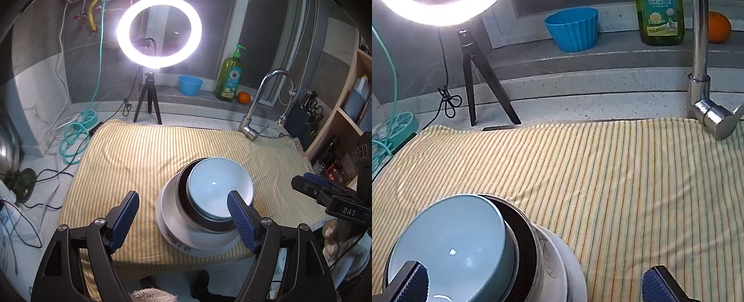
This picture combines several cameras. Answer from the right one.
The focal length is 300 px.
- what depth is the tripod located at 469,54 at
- About 51.8 centimetres from the camera.
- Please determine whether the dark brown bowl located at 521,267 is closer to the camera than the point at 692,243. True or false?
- true
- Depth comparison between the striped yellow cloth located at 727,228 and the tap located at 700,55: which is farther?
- The tap sits farther back.
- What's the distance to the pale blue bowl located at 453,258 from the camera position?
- Roughly 21.9 centimetres.
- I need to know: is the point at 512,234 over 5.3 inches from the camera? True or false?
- true
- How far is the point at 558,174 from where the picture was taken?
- Approximately 41.5 centimetres.
